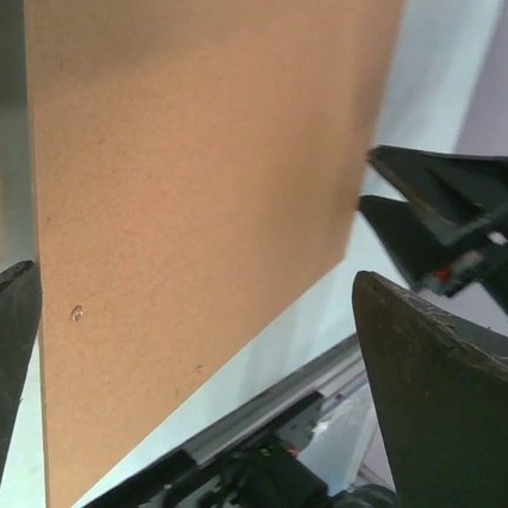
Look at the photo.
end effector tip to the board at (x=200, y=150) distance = 107 mm
